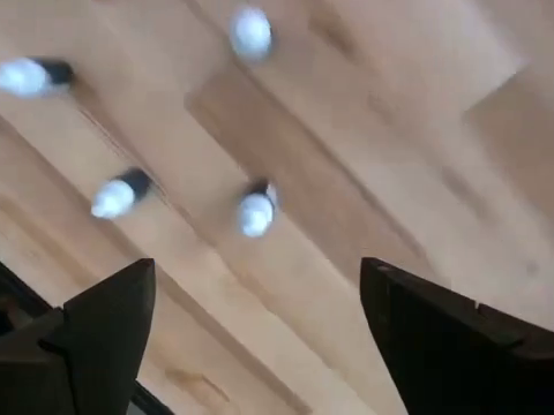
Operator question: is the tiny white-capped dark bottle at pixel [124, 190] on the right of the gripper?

No.

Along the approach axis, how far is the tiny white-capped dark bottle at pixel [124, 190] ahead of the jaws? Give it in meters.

About 0.086 m.

